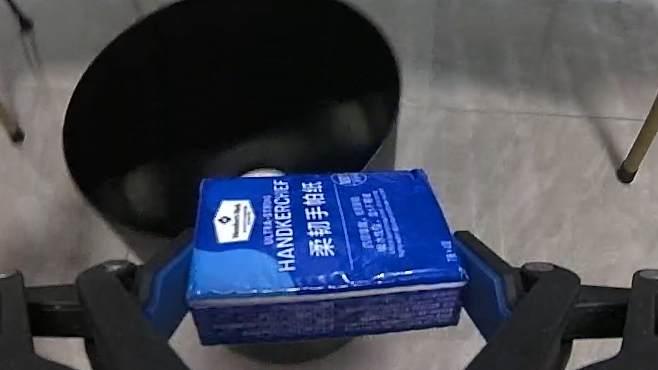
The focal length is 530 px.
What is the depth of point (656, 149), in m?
0.58
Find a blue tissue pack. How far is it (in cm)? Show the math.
Position in the image: (293, 255)
Edge pixels: (191, 263), (456, 250)
Span in the image = √((456 - 191)² + (263 - 250)²) = 265 px
Real span ≈ 6.3 cm
Depth = focal length × real span / span in the image = 530 × 6.3 / 265 = 12.6 cm
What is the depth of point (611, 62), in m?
0.68
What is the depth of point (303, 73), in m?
0.43
